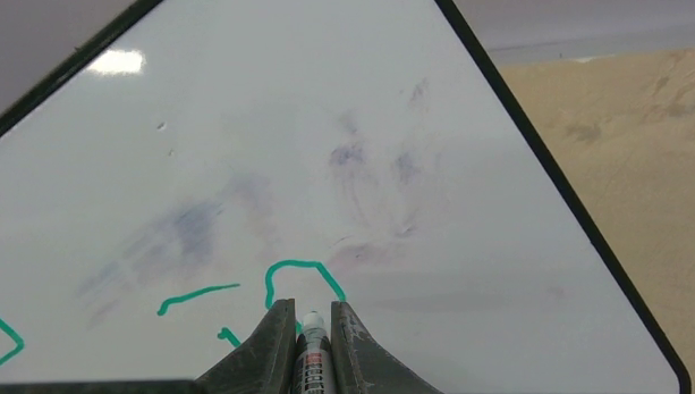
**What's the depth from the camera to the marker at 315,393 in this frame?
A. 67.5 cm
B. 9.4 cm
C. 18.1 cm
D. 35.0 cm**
B

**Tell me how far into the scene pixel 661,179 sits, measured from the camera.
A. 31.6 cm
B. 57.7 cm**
A

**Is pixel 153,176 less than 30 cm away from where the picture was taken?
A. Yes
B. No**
A

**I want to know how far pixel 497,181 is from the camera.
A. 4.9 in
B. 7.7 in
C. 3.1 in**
B

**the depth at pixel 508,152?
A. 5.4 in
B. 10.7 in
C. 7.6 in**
C

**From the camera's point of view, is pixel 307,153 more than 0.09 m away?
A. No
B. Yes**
B

